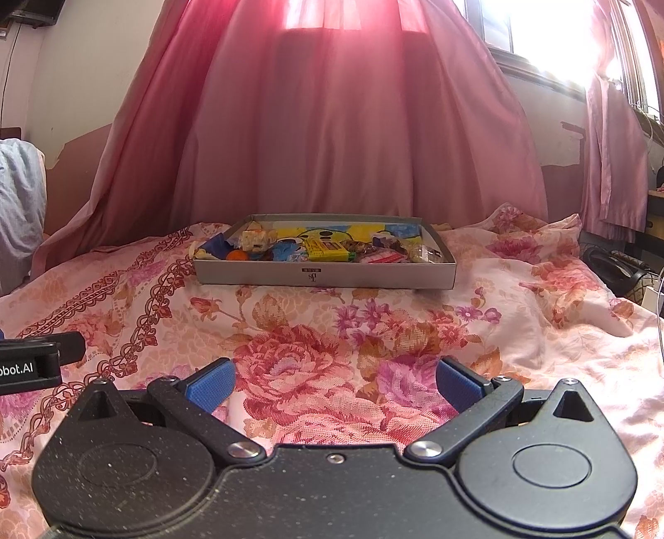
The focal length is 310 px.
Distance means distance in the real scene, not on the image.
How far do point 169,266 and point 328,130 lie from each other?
473 mm

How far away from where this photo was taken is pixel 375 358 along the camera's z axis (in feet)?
1.137

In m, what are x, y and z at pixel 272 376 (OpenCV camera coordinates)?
(-0.066, 0.095, 0.313)

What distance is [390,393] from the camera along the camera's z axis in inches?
11.84

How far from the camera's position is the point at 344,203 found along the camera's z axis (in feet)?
2.469

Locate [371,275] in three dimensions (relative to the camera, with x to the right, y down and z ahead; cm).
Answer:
(4.5, -1.4, 38.6)

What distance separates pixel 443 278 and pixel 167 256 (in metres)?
0.420

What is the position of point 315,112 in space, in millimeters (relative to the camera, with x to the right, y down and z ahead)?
(-49, -420, 666)

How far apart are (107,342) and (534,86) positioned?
3.587ft

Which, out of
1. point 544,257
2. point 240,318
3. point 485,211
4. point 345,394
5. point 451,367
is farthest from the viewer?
point 485,211

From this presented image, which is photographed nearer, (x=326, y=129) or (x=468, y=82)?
(x=468, y=82)

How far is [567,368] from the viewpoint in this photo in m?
0.287

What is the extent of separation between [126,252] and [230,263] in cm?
36.6

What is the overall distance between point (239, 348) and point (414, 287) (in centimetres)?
22.8

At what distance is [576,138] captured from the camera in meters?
0.619

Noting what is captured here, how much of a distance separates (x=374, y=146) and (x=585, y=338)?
0.586 meters

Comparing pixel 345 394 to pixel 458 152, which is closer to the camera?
pixel 345 394

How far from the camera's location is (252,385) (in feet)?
0.956

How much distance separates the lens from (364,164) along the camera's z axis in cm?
69.4

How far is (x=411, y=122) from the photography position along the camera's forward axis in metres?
0.649

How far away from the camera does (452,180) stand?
690 mm

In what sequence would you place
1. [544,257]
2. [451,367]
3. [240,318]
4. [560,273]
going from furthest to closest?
[544,257]
[560,273]
[240,318]
[451,367]

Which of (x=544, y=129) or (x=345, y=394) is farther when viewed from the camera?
(x=544, y=129)
